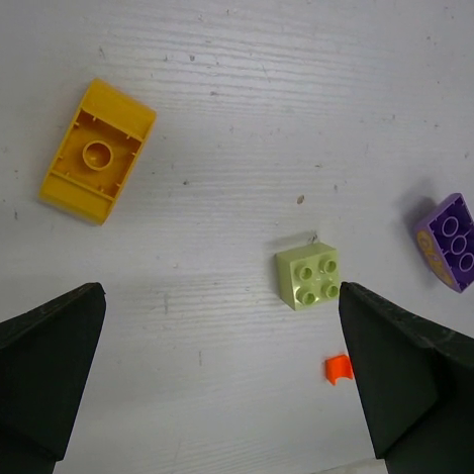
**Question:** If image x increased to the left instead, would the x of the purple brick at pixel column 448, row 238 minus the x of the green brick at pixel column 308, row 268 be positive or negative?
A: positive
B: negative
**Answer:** B: negative

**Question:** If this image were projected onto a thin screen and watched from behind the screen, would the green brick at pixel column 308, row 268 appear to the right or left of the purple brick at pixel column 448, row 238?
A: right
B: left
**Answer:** A: right

